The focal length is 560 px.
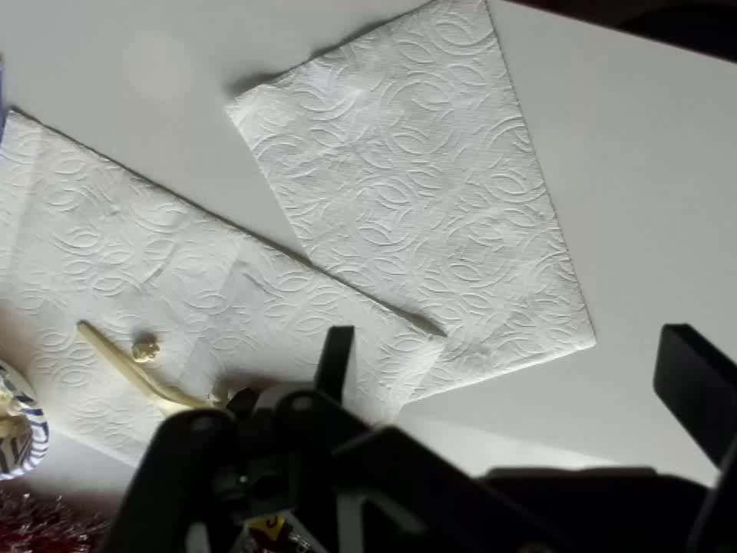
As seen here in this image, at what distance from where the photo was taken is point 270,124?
40.1cm

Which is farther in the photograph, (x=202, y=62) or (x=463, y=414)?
(x=463, y=414)

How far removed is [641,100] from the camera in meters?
0.364

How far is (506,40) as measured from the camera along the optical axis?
1.171 feet

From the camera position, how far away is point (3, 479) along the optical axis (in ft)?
1.916

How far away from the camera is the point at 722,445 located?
125 mm

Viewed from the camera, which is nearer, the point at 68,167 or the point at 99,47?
the point at 99,47

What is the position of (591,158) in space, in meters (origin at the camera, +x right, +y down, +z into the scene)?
(0.155, -0.082, 0.383)

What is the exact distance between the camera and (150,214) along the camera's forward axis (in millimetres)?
440

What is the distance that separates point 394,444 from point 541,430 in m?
0.444

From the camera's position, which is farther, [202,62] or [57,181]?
[57,181]

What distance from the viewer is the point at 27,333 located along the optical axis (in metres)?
0.504

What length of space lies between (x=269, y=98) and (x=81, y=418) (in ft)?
1.163

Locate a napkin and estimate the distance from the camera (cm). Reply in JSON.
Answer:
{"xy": [84, 254], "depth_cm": 46.2}

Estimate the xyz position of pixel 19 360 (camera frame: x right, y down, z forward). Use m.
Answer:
(-0.307, 0.075, 0.518)

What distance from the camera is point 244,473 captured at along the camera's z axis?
11.2cm

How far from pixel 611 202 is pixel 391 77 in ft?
0.586

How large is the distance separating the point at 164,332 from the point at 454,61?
0.319 meters
